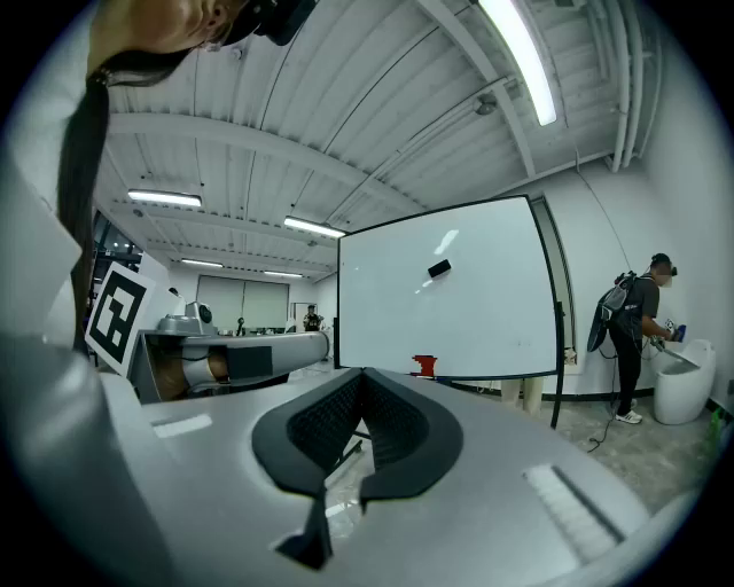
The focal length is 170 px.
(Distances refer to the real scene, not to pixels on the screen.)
How far is it from the point at (x=212, y=302) over to the point at (x=397, y=237)? Tell me briefly.
Looks like 504.5 centimetres.

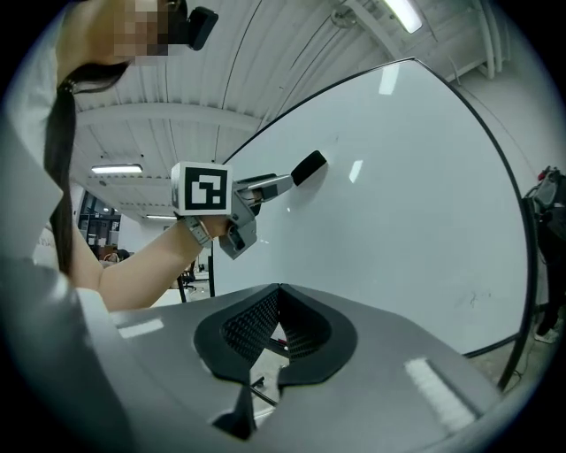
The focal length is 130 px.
How far is it from the point at (x=220, y=140) over to the point at (x=176, y=163)? Tell me briefly.
Looks like 101.0 centimetres.

